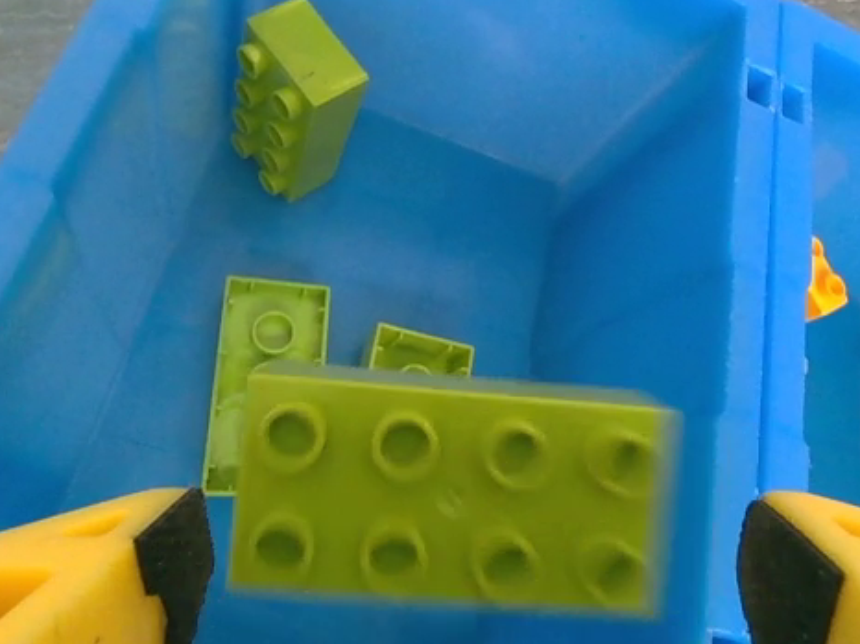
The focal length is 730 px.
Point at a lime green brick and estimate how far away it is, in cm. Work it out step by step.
Pixel: (449, 493)
Edge pixels: (444, 602), (461, 375)
Span in the image = √((461 − 444)² + (602 − 375)²) = 228 px
Actual span ≈ 2.8 cm
Distance = focal length × actual span / span in the image = 730 × 2.8 / 228 = 9.0 cm
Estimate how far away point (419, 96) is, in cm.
25.7
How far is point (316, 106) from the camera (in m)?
0.198
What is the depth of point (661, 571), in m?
0.150
